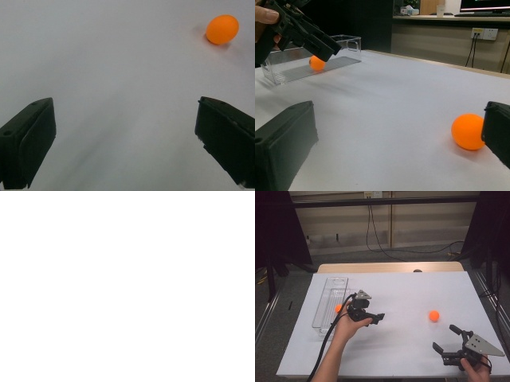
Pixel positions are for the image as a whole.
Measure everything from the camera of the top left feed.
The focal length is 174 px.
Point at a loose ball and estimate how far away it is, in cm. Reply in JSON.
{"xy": [222, 29], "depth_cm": 23.6}
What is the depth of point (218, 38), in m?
0.24
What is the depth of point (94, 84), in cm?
20.0
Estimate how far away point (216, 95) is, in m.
0.21
